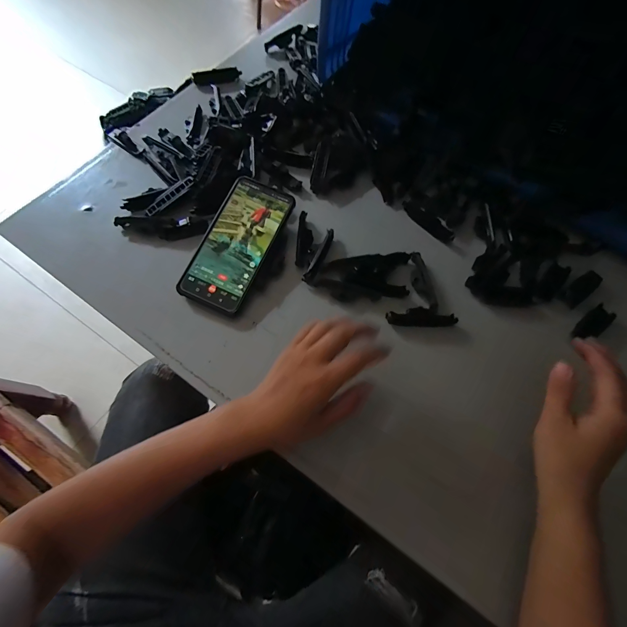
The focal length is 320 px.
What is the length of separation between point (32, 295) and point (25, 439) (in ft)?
3.242

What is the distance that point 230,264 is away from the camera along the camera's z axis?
37.6 centimetres

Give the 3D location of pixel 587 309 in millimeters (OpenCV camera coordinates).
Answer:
(334, -4, 384)

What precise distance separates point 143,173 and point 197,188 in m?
0.115

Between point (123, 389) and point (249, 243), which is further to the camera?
point (123, 389)

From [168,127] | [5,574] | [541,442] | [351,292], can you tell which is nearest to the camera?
[5,574]

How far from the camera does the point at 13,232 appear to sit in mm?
401

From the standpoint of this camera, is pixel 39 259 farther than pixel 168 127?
No

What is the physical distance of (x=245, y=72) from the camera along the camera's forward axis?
0.538 m

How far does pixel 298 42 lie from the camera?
1.903ft

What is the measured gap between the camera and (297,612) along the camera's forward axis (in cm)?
39.1

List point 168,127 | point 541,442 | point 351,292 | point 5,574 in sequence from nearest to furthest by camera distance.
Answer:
point 5,574 < point 541,442 < point 351,292 < point 168,127

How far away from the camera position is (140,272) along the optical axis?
0.400m

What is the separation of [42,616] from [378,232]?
0.629 m

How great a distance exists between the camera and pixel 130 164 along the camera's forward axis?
0.466 metres

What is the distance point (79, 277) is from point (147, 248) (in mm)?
84

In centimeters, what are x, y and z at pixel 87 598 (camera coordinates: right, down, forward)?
(-25.0, 31.6, 34.9)

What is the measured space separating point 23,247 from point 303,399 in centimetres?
40.6

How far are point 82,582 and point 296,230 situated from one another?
480 millimetres

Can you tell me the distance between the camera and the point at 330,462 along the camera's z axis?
0.313 meters

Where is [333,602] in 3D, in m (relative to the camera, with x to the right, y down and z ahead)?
(0.024, 0.357, 0.389)

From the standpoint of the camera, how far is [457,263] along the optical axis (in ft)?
1.347

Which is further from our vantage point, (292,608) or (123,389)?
(123,389)
